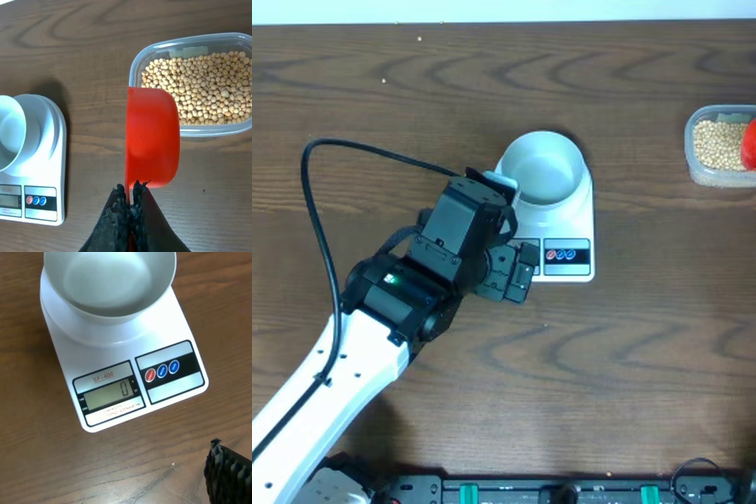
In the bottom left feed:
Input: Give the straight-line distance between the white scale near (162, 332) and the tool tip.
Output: I'd put it at 19.5 cm.
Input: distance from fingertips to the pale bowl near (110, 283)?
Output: I estimate 20.2 cm.
